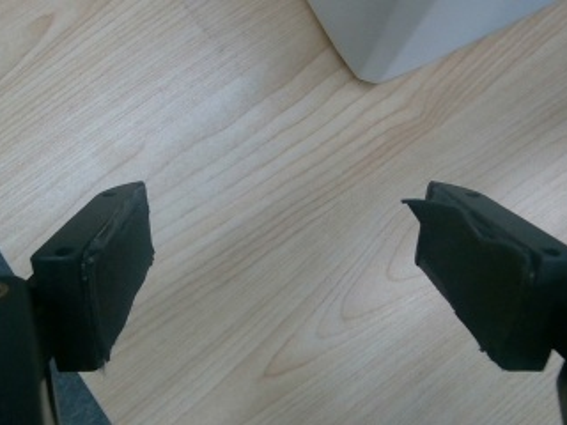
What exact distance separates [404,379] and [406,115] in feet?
0.43

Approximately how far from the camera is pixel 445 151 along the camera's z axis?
204mm

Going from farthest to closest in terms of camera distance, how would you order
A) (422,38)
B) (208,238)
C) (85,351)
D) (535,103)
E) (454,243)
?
(535,103), (208,238), (422,38), (454,243), (85,351)

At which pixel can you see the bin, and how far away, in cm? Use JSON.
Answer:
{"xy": [415, 36], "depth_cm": 16.1}

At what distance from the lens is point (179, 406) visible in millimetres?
173

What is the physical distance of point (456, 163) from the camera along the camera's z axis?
0.667 ft

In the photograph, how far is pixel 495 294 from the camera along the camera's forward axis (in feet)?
0.27

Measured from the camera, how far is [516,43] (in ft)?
0.71

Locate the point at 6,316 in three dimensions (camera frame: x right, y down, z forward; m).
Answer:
(-0.046, 0.017, 0.060)

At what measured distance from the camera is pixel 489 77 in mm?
212

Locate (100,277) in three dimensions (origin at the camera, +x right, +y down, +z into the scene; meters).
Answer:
(-0.036, 0.013, 0.073)

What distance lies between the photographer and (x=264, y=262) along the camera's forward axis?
18.7 centimetres

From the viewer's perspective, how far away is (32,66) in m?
0.20

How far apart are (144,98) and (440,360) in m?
0.20

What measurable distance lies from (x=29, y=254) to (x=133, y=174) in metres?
0.06

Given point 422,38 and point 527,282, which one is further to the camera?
point 422,38

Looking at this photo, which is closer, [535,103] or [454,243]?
[454,243]

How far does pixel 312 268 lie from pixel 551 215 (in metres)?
0.13
